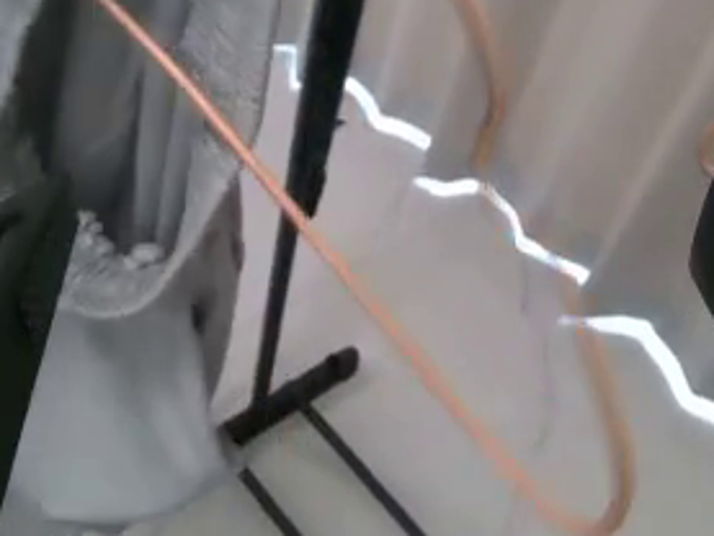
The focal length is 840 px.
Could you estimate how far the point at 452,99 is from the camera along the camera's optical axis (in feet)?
5.062

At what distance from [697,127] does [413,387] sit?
59.2cm

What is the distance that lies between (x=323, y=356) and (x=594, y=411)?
1.507 feet

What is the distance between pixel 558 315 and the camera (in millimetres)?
1524

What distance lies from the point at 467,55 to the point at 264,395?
0.707 m

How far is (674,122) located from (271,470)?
0.797 m

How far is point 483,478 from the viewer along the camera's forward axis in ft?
4.238

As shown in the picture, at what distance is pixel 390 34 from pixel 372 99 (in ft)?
0.550

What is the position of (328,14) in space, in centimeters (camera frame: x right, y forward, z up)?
(-2.6, 74.6, 23.3)

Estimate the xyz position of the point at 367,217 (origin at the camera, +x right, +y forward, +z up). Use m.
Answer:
(0.020, 1.596, 0.099)

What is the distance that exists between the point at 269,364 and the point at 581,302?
2.082ft

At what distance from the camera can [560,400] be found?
141.0cm

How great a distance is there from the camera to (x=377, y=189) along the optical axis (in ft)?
5.418

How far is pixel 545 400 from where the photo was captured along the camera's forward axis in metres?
1.404

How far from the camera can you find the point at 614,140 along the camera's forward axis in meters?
1.363

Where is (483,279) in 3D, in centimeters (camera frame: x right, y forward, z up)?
(23.4, 154.7, -1.9)

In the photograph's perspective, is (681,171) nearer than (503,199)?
Yes

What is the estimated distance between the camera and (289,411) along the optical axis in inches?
50.88

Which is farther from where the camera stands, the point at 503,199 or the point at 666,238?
the point at 503,199

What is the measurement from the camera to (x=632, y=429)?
4.579ft
